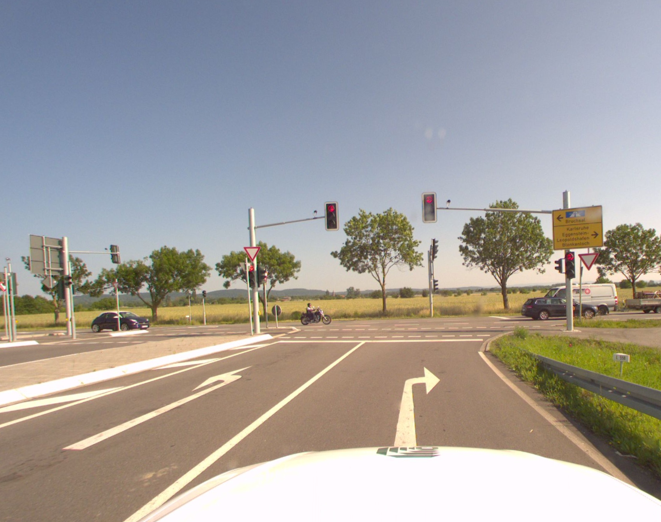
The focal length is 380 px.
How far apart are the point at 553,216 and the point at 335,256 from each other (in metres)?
29.1

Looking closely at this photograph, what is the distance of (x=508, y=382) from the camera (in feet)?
20.3

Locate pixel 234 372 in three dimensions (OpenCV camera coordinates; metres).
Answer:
(-2.03, 2.42, 8.60)

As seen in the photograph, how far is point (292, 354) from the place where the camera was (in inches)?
433

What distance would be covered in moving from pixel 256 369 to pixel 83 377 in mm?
3153

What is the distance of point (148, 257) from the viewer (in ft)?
178

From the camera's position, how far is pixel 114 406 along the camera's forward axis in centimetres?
614

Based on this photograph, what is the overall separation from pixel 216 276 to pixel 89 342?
26.6 metres

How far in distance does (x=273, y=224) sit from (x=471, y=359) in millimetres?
12995

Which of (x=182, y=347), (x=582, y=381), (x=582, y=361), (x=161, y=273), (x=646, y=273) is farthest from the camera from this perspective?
(x=161, y=273)

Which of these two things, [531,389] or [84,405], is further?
[84,405]

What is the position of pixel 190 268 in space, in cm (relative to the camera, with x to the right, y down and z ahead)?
(-1734, 122, 5300)

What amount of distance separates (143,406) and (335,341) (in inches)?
331

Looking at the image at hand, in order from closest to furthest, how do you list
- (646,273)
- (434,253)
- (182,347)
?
(182,347), (434,253), (646,273)

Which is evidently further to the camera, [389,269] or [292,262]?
[292,262]

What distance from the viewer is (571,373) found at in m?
5.63

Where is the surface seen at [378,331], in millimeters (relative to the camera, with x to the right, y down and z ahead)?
(2368, 3340, 17919)

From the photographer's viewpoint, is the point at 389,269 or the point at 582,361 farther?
the point at 389,269

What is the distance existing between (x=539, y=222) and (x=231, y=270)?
1375 inches

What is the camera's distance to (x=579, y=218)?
14.8 m

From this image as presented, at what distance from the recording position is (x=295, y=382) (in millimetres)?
7118

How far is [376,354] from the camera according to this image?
408 inches

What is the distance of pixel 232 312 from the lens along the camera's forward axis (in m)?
56.7
